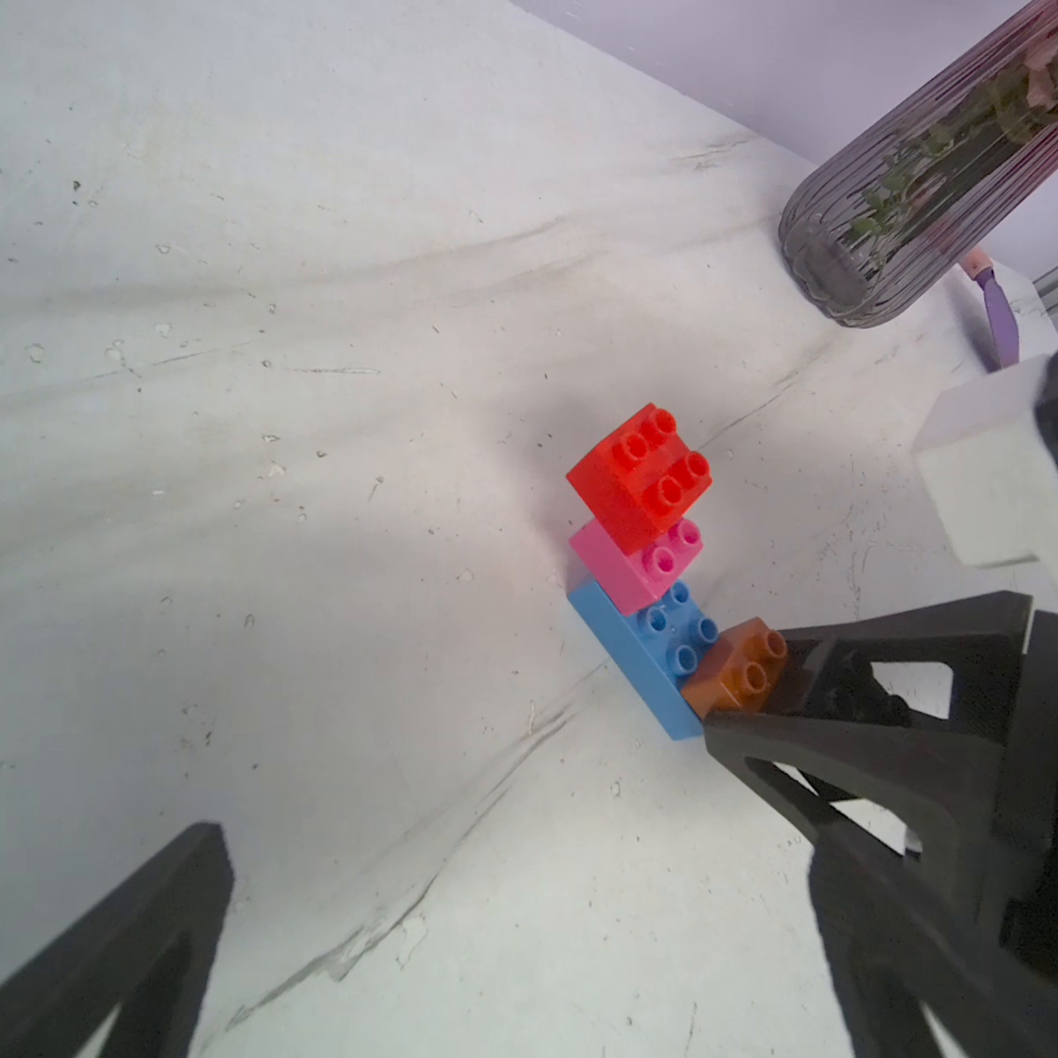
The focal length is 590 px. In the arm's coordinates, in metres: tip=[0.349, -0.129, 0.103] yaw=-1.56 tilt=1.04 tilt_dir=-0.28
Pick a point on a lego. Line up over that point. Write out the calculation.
Lego: pixel (651, 588)
Going straight down, the gripper lands at: (391, 862)
Error right in the picture ~ 0.064 m
Error up in the picture ~ 0.071 m
Picture right, in the arm's axes = (cos(yaw), sin(yaw)) = (cos(-1.56), sin(-1.56)) = (0.011, -1.000)
Picture up, in the arm's axes = (-sin(yaw), cos(yaw)) = (1.000, 0.011)
Move = error right * picture right + error up * picture up = 0.064 * (0.011, -1.000) + 0.071 * (1.000, 0.011) = (0.072, -0.063) m
New position = tip + move = (0.349, -0.129) + (0.072, -0.063) = (0.421, -0.192) m
Distance to move = sqrt(0.072**2 + (-0.063)**2) = 0.096 m
Lined up to begin with (within 0.02 m)? 0.096 >= 0.02, so no
